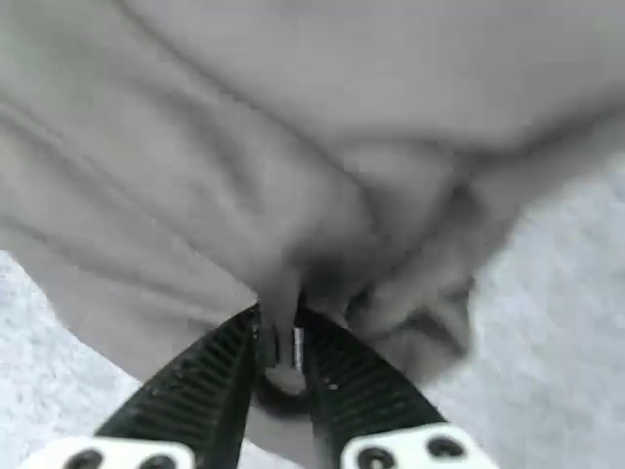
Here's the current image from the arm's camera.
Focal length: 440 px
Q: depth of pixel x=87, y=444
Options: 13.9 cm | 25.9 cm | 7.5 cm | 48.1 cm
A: 7.5 cm
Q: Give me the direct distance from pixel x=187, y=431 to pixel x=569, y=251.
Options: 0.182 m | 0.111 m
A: 0.182 m
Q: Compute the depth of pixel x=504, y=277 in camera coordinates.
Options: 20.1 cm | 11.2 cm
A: 20.1 cm
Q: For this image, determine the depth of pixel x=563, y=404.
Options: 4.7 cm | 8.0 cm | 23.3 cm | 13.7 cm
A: 23.3 cm
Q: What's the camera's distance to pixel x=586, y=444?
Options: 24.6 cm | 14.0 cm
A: 24.6 cm
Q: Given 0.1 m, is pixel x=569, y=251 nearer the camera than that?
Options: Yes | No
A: No
